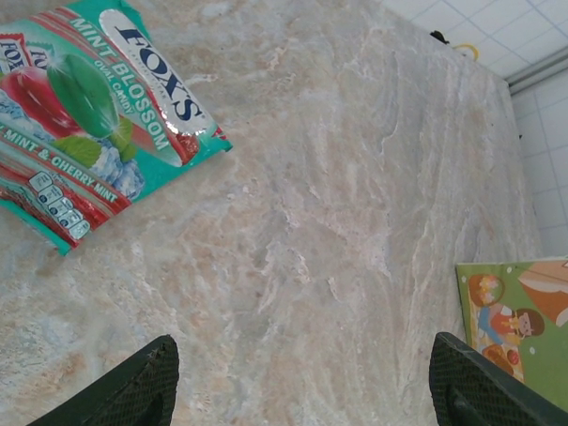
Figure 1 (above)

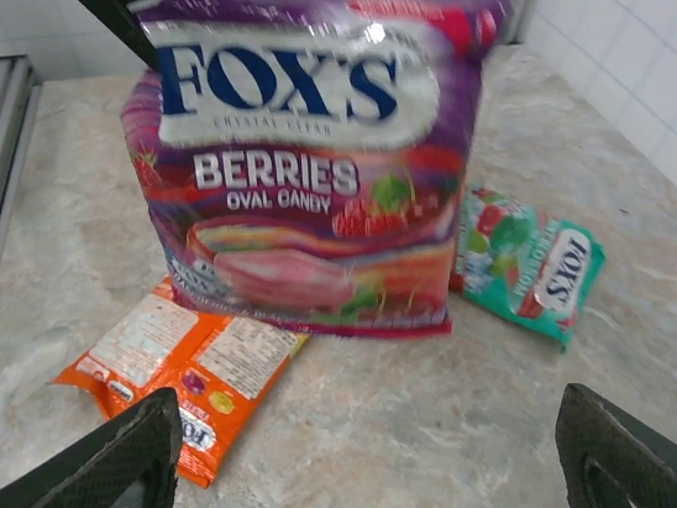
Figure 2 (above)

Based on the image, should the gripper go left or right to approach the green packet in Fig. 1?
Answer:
Left.
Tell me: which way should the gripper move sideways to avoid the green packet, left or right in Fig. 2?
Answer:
Left.
